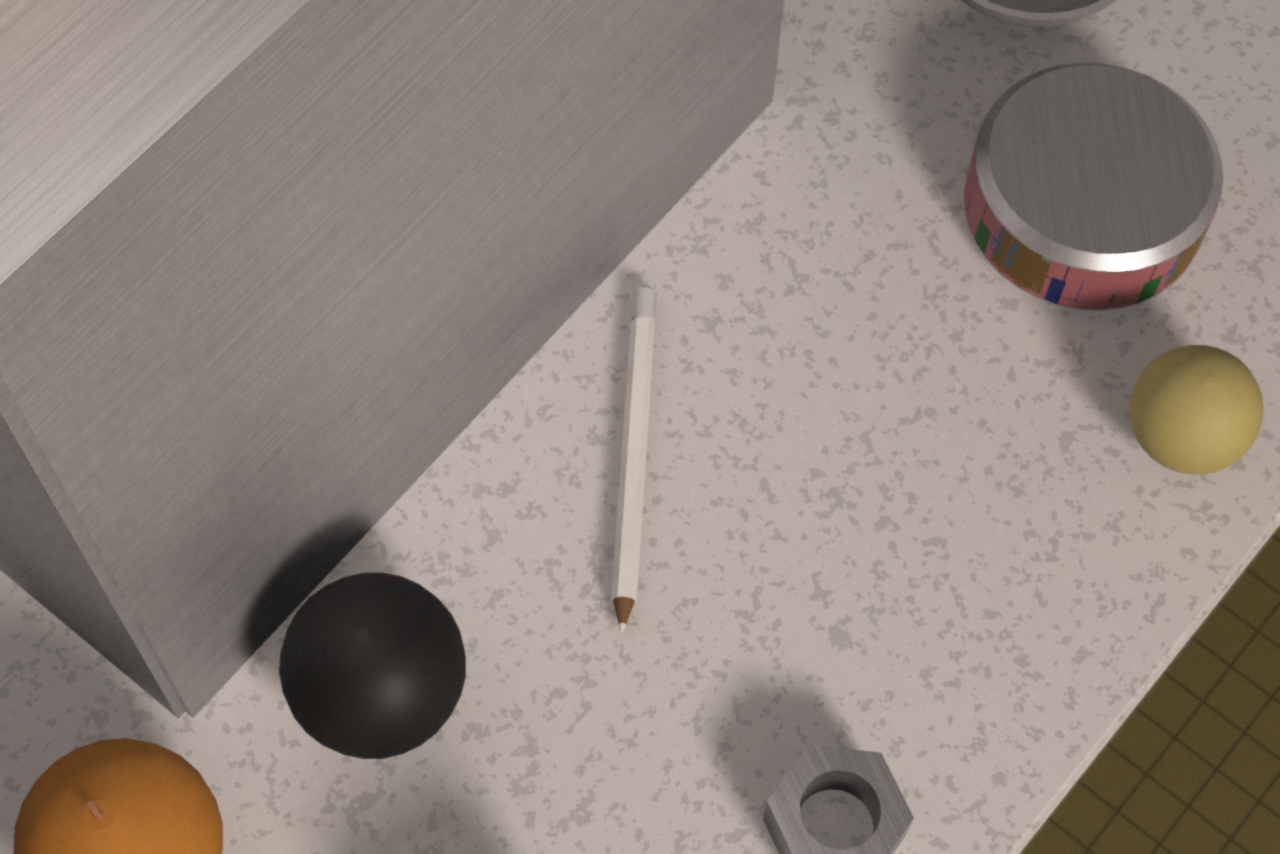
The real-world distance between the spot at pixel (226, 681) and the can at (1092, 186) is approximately 13 inches.
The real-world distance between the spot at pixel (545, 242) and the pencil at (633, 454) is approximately 3 inches.
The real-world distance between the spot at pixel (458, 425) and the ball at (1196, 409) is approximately 9 inches.
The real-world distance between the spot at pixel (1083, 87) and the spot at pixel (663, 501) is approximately 8 inches.
